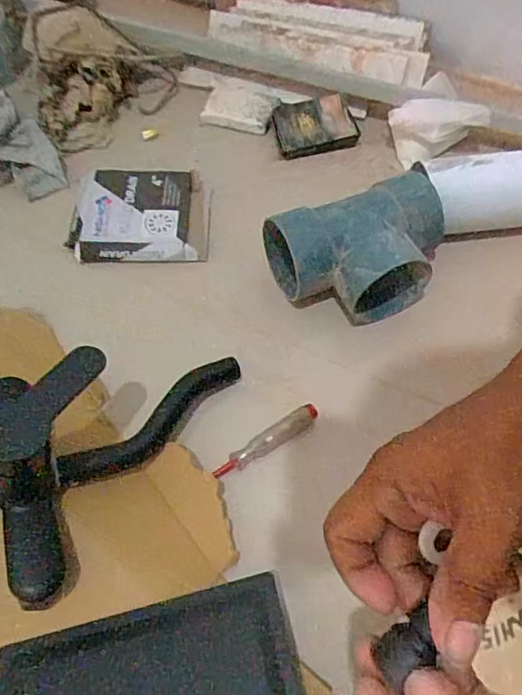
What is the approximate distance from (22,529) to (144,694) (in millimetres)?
133

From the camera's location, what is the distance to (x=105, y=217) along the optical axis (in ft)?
1.847

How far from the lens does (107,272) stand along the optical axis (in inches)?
21.73

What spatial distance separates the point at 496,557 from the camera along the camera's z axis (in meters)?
0.228

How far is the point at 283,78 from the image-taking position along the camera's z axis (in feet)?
2.220

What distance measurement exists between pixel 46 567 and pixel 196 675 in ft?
0.397

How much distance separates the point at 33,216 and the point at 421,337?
16.40 inches

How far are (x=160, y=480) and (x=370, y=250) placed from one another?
0.263 m

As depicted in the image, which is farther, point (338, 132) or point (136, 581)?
point (338, 132)

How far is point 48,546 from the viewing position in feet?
1.231

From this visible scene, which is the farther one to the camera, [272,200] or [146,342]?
[272,200]

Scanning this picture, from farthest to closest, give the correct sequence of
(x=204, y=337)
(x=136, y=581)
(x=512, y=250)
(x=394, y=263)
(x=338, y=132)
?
(x=338, y=132), (x=512, y=250), (x=204, y=337), (x=394, y=263), (x=136, y=581)

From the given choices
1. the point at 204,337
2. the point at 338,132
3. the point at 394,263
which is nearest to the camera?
the point at 394,263

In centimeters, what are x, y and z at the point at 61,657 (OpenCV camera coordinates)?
(-13.0, 20.3, 35.7)

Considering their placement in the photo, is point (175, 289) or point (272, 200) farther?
point (272, 200)

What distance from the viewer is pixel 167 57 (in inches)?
26.79

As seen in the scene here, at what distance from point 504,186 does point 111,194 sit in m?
0.399

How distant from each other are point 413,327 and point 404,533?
0.288 meters

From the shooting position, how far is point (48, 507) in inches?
15.19

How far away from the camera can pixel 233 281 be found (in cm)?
55.7

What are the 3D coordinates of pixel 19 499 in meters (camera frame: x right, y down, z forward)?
(-0.166, 0.105, 0.377)

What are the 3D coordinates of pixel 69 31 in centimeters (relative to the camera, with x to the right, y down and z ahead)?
(-21.4, -35.4, 61.2)

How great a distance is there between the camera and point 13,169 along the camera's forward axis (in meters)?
0.588
